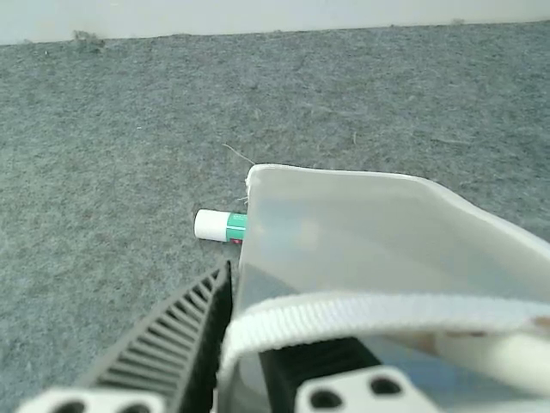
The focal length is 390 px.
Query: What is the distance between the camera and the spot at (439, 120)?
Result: 28.0 centimetres
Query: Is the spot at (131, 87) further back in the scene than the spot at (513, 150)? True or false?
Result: true
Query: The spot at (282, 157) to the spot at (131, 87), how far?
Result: 14.9 centimetres
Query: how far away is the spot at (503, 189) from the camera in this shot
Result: 24.6 centimetres
